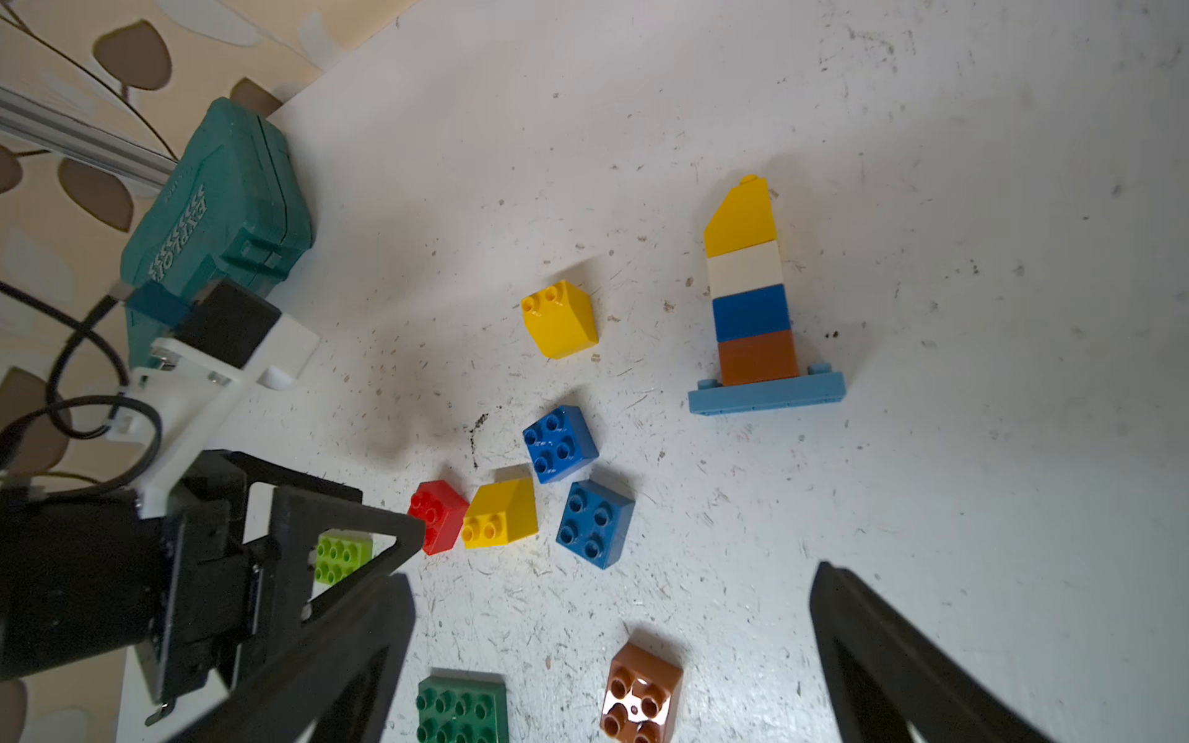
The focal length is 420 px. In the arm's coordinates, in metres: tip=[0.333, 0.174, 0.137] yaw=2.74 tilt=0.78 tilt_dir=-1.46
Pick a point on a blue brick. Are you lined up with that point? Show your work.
Blue brick: at (592, 532)
Where the gripper would land if lowered vertically: (720, 521)
Error right in the picture ≈ -0.063 m
Error up in the picture ≈ -0.007 m
Picture right, in the arm's axes = (cos(yaw), sin(yaw)) = (cos(2.74), sin(2.74)) = (-0.920, 0.391)
Picture up, in the arm's axes = (-sin(yaw), cos(yaw)) = (-0.391, -0.920)
Move = error right × picture right + error up × picture up = -0.063 × (-0.920, 0.391) + (-0.007) × (-0.391, -0.920) = (0.061, -0.018) m
New position = tip + move = (0.333, 0.174) + (0.061, -0.018) = (0.394, 0.156) m
Distance to move = √(0.061² + (-0.018)²) = 0.064 m
Lined up (within 0.02 m)? 0.064 ≥ 0.02, so no
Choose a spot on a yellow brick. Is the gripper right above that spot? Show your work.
Yellow brick: at (501, 514)
Where the gripper would land if lowered vertically: (720, 521)
Error right in the picture ≈ -0.116 m
Error up in the picture ≈ -0.001 m
Picture right, in the arm's axes = (cos(yaw), sin(yaw)) = (cos(2.74), sin(2.74)) = (-0.920, 0.391)
Picture up, in the arm's axes = (-sin(yaw), cos(yaw)) = (-0.391, -0.920)
Move = error right × picture right + error up × picture up = -0.116 × (-0.920, 0.391) + (-0.001) × (-0.391, -0.920) = (0.107, -0.044) m
New position = tip + move = (0.333, 0.174) + (0.107, -0.044) = (0.440, 0.130) m
Distance to move = √(0.107² + (-0.044)²) = 0.116 m
Lined up (within 0.02 m)? 0.116 ≥ 0.02, so no
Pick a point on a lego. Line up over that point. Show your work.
Lego: at (559, 316)
Where the gripper would land if lowered vertically: (720, 521)
Error right in the picture ≈ -0.081 m
Error up in the picture ≈ 0.103 m
Picture right, in the arm's axes = (cos(yaw), sin(yaw)) = (cos(2.74), sin(2.74)) = (-0.920, 0.391)
Picture up, in the arm's axes = (-sin(yaw), cos(yaw)) = (-0.391, -0.920)
Move = error right × picture right + error up × picture up = -0.081 × (-0.920, 0.391) + 0.103 × (-0.391, -0.920) = (0.034, -0.126) m
New position = tip + move = (0.333, 0.174) + (0.034, -0.126) = (0.367, 0.048) m
Distance to move = √(0.034² + (-0.126)²) = 0.131 m
Already lined up (within 0.02 m)? 0.131 ≥ 0.02, so no
